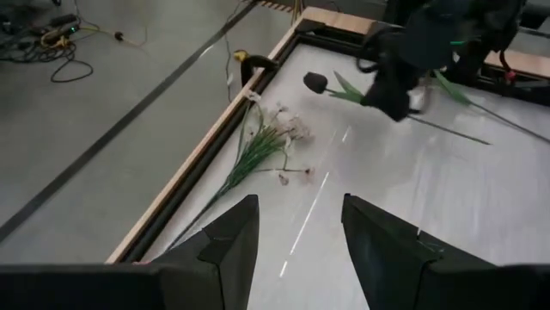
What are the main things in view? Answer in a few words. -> Flowers, white tabletop, black gripper fingers, robot parts, cables
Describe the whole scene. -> A camera looks past two black gripper fingers at a shiny white work surface with a black and wooden edge. A bunch of pale flowers with green stems lies near the left edge, and dark-budded flowers are farther back beside some dark robotic equipment. Beyond the table is a grey floor with cables on it.
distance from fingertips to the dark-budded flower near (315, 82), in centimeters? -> 43.8 centimetres
